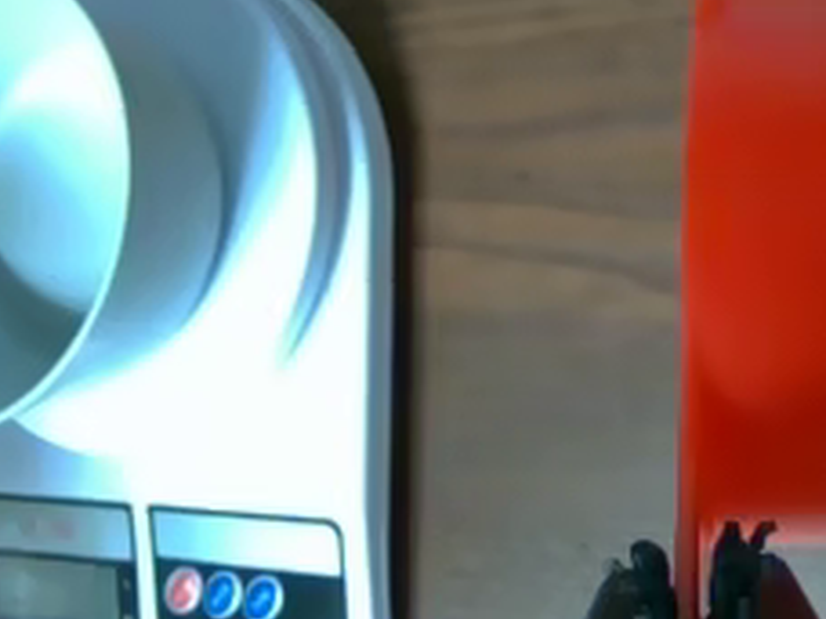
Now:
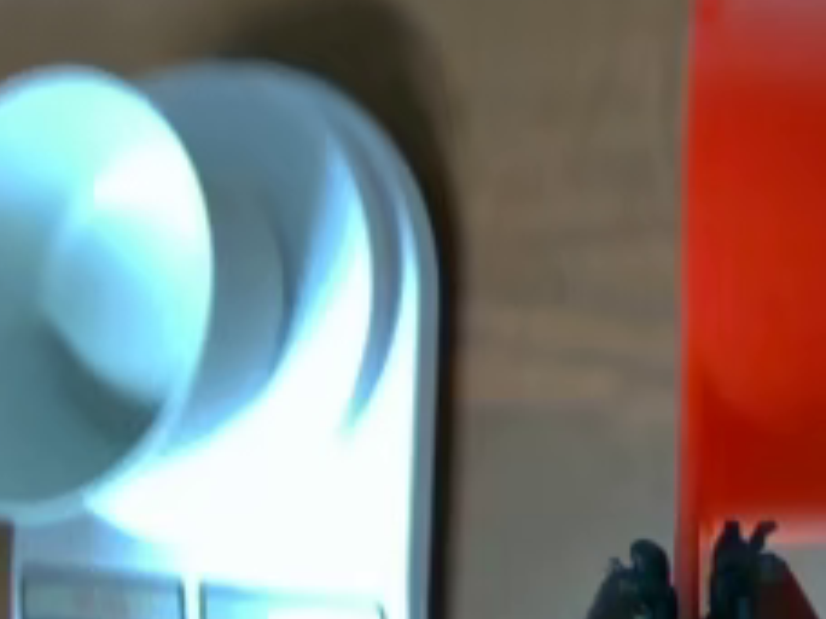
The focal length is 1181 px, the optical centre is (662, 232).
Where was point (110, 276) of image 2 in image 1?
[37, 178]
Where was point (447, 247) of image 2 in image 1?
[402, 137]
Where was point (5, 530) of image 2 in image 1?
out of view
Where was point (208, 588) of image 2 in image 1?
[157, 509]
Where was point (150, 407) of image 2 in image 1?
[76, 318]
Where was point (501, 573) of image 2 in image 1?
[469, 488]
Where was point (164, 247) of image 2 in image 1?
[89, 146]
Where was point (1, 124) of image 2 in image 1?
out of view
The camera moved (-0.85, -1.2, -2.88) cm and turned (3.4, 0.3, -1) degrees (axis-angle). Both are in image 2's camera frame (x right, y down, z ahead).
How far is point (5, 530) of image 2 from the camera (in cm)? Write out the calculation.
In image 1: out of view, so can't triangulate
Estimated depth: about 41.6 cm
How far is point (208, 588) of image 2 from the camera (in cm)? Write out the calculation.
In image 1: (157, 509)
Lens distortion: small
With the camera's turn undone = (157, 509) rotated by (-3.4, -0.3, 1) degrees = (136, 576)
Shift in x = 136 - 208 = -72 px
Pixels from centre = 136 - 662 = -526 px
Depth = (focal length * move right - pixels from centre * move ahead) / shift = (1181 * (-0.85) - (-526) * (-2.88)) / (-72) = (-1003.85 - 1514.88) / (-72) = -2518.73 / (-72) = 35.0 cm
